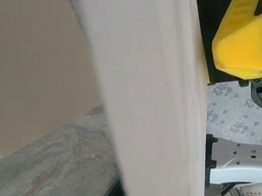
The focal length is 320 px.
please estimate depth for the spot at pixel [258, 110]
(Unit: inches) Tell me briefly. From the lens, the spot at pixel [258, 110] is about 30.6 in away.
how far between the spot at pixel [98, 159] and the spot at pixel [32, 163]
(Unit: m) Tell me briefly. The spot at pixel [98, 159] and the spot at pixel [32, 163] are 0.120 m apart.
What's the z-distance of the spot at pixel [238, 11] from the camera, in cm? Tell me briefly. The spot at pixel [238, 11] has a depth from the camera of 19.6 cm.
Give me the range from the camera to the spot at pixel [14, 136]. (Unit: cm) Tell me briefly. The spot at pixel [14, 136] is at a depth of 42.5 cm.
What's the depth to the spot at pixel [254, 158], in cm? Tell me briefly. From the viewpoint of this photo, the spot at pixel [254, 158] is 48.3 cm away.
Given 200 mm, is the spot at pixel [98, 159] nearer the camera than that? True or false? false
